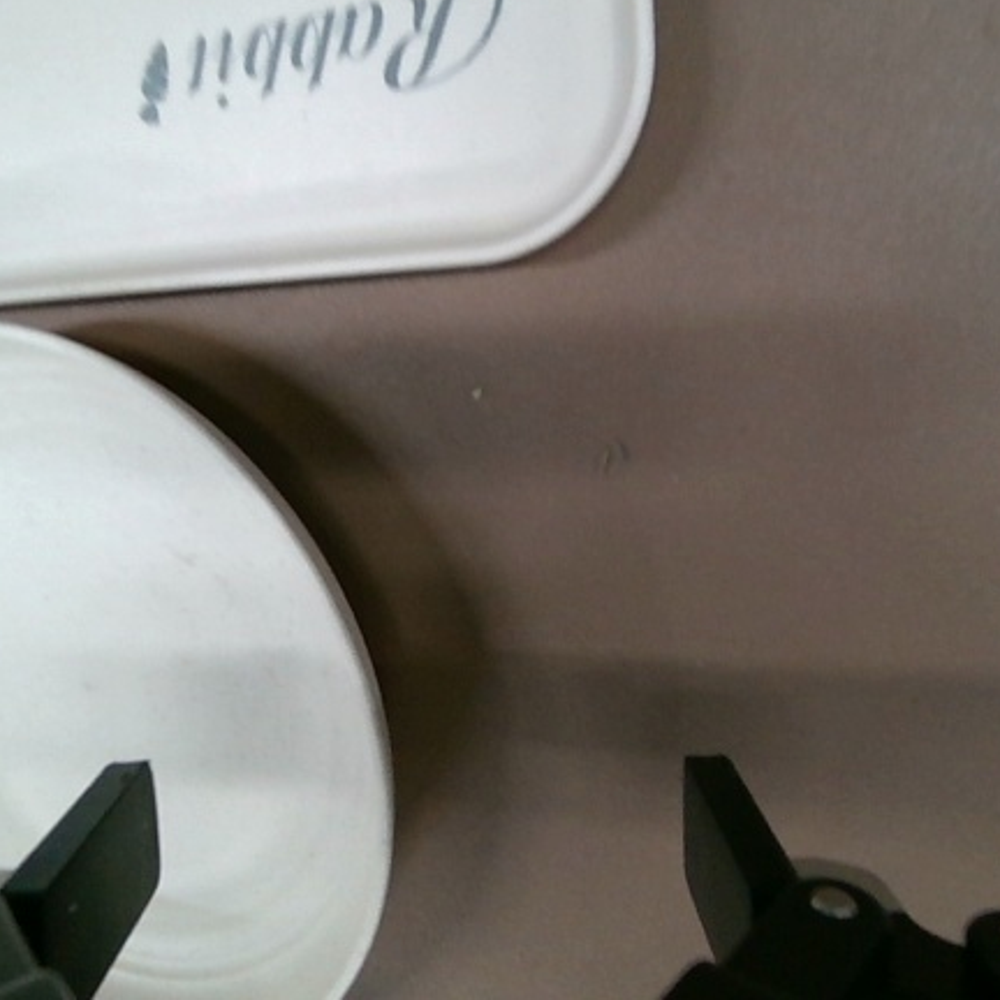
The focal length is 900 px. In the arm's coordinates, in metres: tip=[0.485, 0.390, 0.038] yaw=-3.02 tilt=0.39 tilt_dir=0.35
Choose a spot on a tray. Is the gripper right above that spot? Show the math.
Tray: at (151, 98)
Going straight down, the gripper lands at: (492, 686)
Gap right in the image ≈ -0.076 m
Gap up in the image ≈ 0.128 m
Image right, in the arm's axes = (cos(yaw), sin(yaw)) = (cos(-3.02), sin(-3.02)) = (-0.993, -0.121)
Image up, in the arm's axes = (-sin(yaw), cos(yaw)) = (0.121, -0.993)
Move = gap right · image right + gap up · image up = -0.076 · (-0.993, -0.121) + 0.128 · (0.121, -0.993) = (0.091, -0.118) m
Target = tip + move = (0.485, 0.390) + (0.091, -0.118) = (0.576, 0.272) m
Length of the move = √(0.091² + (-0.118)²) = 0.149 m
Lined up (within 0.02 m)? 0.149 ≥ 0.02, so no
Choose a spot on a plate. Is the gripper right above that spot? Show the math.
Plate: at (38, 653)
Going straight down, the gripper lands at: (492, 686)
Gap right in the image ≈ -0.128 m
Gap up in the image ≈ -0.010 m, ignoring height (the point only appears above the landing spot because of the viewpoint)
Image right, in the arm's axes = (cos(yaw), sin(yaw)) = (cos(-3.02), sin(-3.02)) = (-0.993, -0.121)
Image up, in the arm's axes = (-sin(yaw), cos(yaw)) = (0.121, -0.993)
Move = gap right · image right + gap up · image up = -0.128 · (-0.993, -0.121) + (-0.010) · (0.121, -0.993) = (0.126, 0.025) m
Target = tip + move = (0.485, 0.390) + (0.126, 0.025) = (0.611, 0.415) m
Length of the move = √(0.126² + 0.025²) = 0.128 m
Lined up (within 0.02 m)? 0.128 ≥ 0.02, so no
